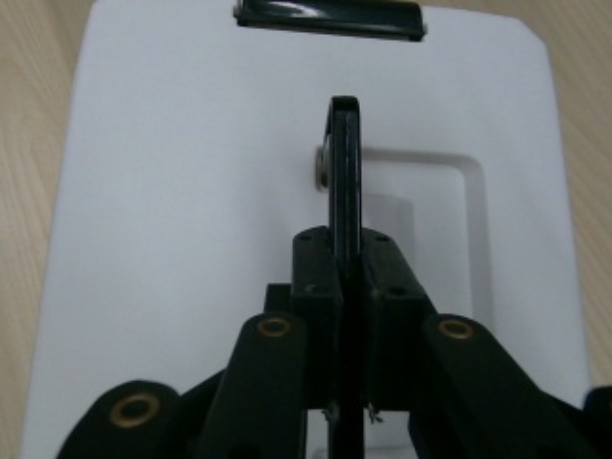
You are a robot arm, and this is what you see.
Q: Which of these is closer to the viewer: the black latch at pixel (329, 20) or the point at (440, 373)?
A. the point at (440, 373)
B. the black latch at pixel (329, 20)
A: A.
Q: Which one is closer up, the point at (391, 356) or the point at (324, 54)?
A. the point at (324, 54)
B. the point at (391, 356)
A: B.
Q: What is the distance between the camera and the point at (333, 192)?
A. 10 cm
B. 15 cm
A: A.
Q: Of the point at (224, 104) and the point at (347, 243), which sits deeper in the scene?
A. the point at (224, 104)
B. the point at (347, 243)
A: A.
